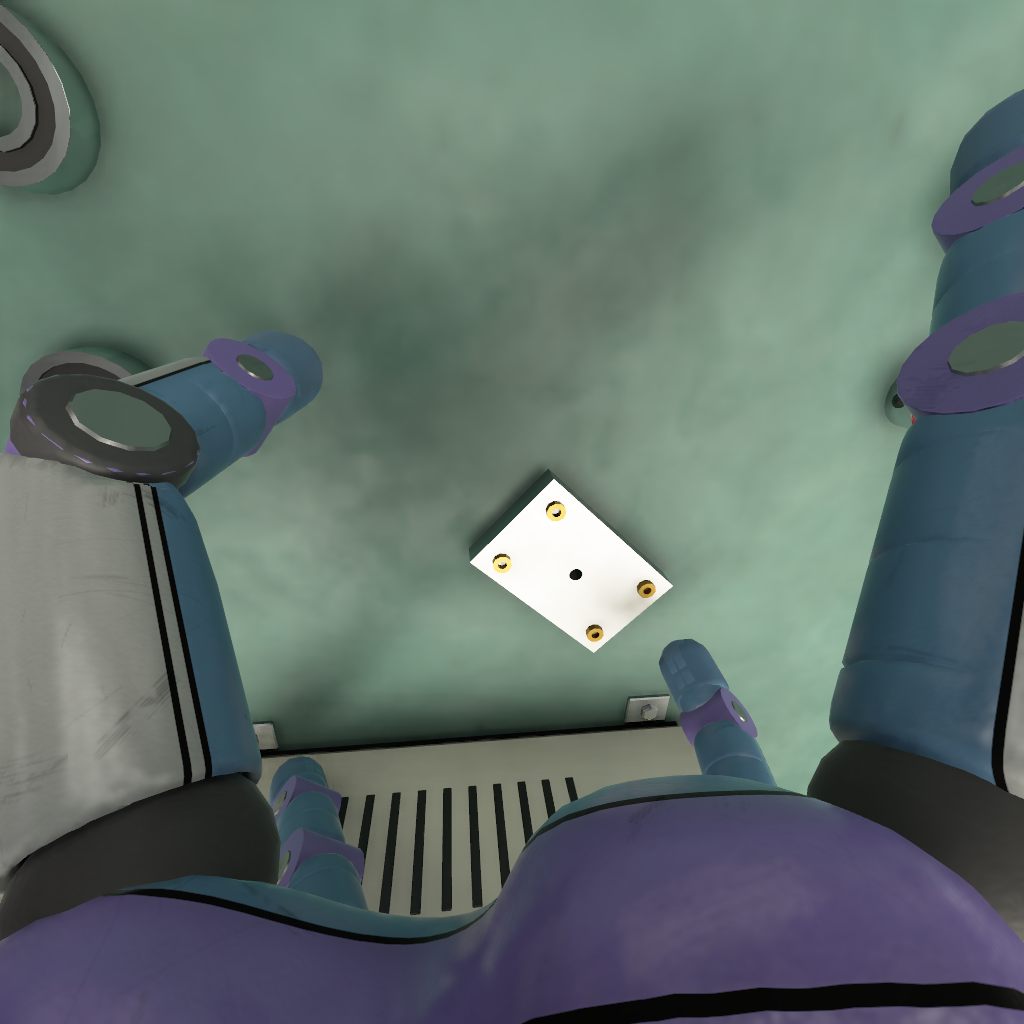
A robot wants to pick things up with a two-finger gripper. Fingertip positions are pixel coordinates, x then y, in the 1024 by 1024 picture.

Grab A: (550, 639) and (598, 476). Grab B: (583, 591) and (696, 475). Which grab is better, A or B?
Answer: A

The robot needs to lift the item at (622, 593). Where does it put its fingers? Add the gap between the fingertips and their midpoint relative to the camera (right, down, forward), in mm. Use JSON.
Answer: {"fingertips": [[516, 613], [630, 508]], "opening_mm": 73, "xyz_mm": [27, 23, 216]}

